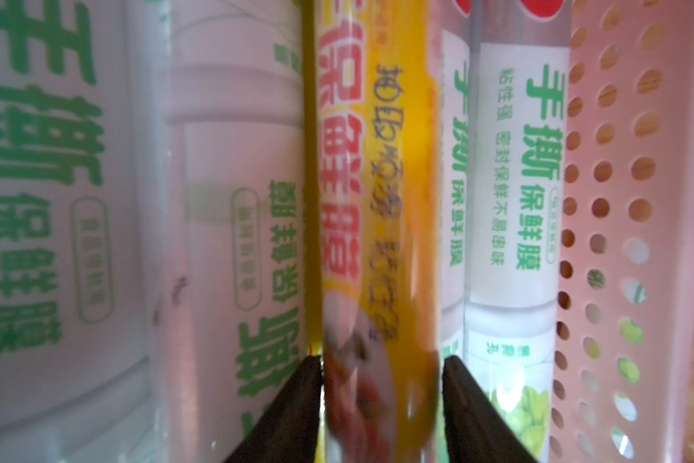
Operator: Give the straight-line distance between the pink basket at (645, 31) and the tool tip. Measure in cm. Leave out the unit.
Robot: 15.1
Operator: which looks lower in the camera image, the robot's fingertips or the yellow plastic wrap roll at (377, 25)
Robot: the robot's fingertips
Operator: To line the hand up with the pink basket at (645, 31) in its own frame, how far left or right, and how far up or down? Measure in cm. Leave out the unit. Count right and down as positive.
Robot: [9.9, -10.0]
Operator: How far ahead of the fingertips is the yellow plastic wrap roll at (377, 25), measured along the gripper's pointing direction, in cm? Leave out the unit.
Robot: 1.5
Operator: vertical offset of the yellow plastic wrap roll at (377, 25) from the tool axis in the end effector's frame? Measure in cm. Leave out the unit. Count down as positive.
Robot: -9.7
